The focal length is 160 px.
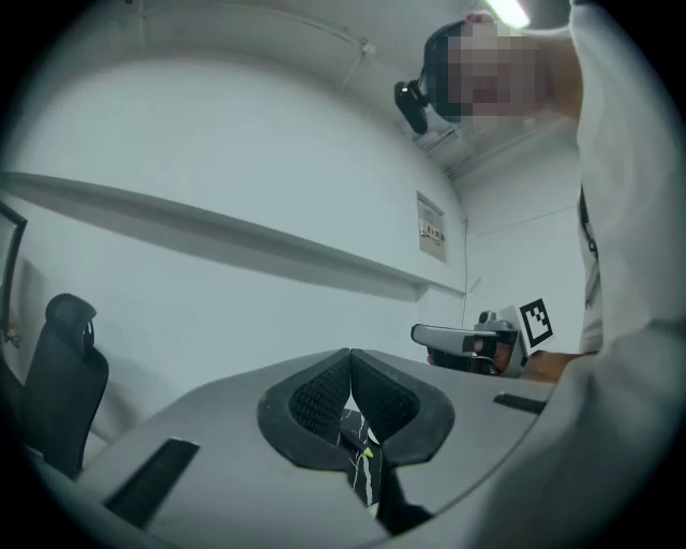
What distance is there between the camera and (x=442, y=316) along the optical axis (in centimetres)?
119.2

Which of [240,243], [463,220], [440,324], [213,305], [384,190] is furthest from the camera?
[463,220]

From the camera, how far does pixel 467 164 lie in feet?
4.908

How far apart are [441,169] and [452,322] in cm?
177.7

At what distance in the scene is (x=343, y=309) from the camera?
87.8cm

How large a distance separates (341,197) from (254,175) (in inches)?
17.06

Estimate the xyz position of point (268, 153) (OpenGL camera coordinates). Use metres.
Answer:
(-0.377, 0.577, -0.632)

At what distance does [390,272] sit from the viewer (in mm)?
999

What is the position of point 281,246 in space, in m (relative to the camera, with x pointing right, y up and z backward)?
(-0.322, 0.133, -0.760)

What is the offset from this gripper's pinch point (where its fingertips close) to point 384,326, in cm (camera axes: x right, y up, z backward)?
(23.7, -29.5, -89.2)

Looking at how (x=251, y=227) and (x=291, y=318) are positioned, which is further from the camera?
(x=291, y=318)

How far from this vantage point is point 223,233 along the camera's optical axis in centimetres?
63.2

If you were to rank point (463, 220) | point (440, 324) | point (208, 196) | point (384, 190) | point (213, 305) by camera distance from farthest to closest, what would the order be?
point (463, 220)
point (440, 324)
point (384, 190)
point (213, 305)
point (208, 196)

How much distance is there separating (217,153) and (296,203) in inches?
17.89

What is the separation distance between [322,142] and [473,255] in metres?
1.717

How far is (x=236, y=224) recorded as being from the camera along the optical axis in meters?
0.595

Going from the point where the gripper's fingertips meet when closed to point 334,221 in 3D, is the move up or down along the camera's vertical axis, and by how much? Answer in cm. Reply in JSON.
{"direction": "up", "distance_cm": 30.3}

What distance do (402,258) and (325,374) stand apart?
0.954m

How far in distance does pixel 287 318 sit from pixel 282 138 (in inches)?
36.85

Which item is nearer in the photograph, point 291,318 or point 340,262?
point 291,318

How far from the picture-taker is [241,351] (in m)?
0.605

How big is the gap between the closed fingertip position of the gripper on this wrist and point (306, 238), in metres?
0.630

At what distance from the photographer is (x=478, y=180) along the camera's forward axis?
1470 millimetres

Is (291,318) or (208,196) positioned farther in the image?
(291,318)

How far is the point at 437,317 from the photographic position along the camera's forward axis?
1.164 m

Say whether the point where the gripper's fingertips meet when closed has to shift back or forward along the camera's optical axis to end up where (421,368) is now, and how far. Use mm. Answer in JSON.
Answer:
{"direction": "back", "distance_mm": 40}

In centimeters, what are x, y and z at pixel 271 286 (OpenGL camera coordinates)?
(-35.0, -6.5, -71.4)
